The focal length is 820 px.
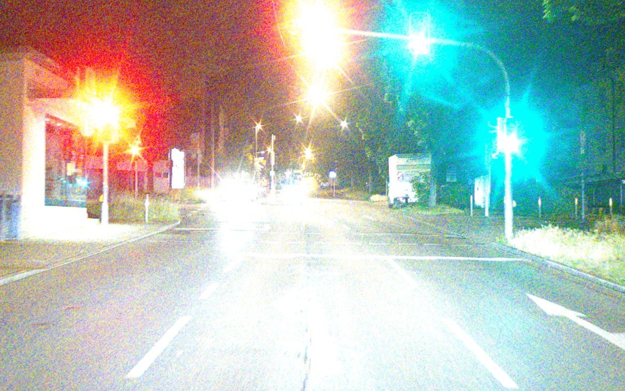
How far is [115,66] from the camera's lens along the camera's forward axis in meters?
29.3

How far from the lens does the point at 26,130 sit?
62.7ft

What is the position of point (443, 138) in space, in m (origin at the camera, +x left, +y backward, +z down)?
(-6.48, -40.15, -2.69)

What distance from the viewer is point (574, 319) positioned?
9317mm

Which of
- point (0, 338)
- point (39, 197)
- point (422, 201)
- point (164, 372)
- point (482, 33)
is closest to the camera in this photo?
point (164, 372)

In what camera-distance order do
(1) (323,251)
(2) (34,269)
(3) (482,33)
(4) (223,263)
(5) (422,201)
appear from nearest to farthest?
(2) (34,269) → (4) (223,263) → (1) (323,251) → (3) (482,33) → (5) (422,201)

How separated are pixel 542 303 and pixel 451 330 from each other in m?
2.47

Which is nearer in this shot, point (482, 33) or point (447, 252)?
point (447, 252)

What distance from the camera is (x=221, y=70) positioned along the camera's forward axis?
1310 inches

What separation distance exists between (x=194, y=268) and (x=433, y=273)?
13.6 ft

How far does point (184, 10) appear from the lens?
30.8 m

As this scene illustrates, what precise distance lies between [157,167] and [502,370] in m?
72.2

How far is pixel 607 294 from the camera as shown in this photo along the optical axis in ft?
37.5

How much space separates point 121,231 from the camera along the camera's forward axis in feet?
74.6

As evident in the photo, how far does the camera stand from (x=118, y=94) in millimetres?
29819

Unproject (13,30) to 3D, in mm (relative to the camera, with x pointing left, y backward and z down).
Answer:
(11912, -32688, -6270)

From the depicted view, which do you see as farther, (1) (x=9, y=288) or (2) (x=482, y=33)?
(2) (x=482, y=33)

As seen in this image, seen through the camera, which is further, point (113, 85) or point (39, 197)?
point (113, 85)

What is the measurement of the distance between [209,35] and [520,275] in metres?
22.0

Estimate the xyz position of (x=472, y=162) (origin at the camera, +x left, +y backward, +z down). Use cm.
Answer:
(-1499, -7609, -292)

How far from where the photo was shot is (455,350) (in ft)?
24.6

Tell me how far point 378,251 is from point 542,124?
183ft

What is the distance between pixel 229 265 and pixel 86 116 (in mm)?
9847
